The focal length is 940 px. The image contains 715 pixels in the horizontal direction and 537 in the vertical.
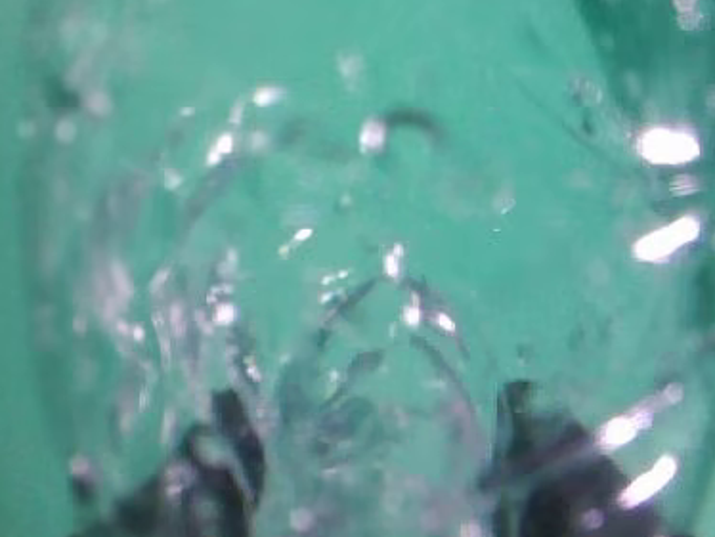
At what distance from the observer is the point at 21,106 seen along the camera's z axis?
0.222 meters

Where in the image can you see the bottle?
[379, 220]

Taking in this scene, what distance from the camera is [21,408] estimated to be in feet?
0.673

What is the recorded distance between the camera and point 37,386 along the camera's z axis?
209 millimetres

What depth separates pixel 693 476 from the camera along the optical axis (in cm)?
37.5
